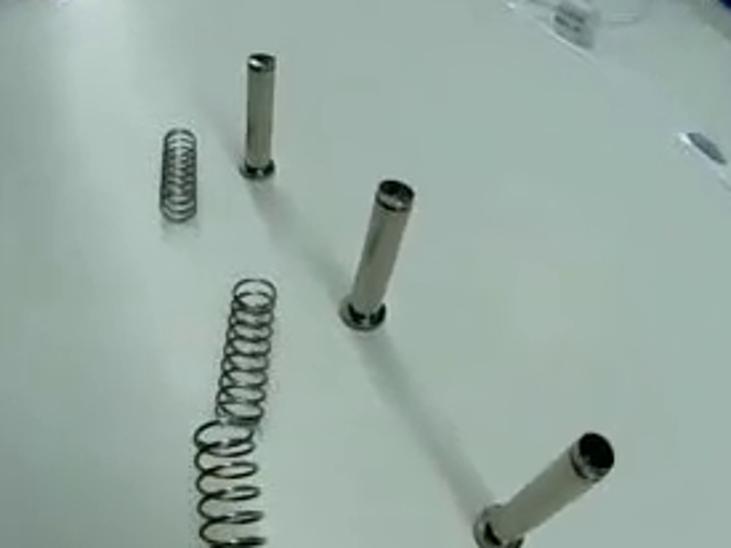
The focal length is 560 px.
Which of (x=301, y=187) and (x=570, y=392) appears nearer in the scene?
(x=570, y=392)

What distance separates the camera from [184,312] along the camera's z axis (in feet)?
0.639

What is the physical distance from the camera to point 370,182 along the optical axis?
0.266m

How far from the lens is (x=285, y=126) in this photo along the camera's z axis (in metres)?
0.287

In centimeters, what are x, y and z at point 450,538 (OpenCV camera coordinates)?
(2.9, 7.9, 15.8)

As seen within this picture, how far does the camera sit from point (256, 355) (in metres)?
0.188

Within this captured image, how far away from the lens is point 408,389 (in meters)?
0.191

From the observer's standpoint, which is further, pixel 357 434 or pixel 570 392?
pixel 570 392

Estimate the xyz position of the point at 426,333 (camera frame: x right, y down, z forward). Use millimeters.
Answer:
(23, 22, 210)

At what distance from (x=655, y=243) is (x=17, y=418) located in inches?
12.35

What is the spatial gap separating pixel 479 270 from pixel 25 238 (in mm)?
195

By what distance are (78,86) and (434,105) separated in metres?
0.215

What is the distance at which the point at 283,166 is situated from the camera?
10.34 inches

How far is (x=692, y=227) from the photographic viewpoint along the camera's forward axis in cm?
30.8

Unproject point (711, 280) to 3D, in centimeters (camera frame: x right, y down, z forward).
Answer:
(20.0, -0.1, 27.7)

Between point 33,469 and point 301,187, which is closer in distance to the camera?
point 33,469

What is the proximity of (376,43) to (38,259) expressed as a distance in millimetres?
281

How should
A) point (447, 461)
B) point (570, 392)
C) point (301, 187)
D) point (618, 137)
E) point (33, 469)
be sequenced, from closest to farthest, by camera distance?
point (33, 469), point (447, 461), point (570, 392), point (301, 187), point (618, 137)

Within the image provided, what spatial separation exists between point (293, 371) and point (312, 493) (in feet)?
0.146

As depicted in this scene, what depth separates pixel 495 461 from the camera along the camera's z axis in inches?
7.05

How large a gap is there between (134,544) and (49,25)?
0.392 m

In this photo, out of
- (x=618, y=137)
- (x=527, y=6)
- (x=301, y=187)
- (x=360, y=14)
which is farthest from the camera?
(x=527, y=6)

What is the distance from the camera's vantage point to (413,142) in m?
0.298
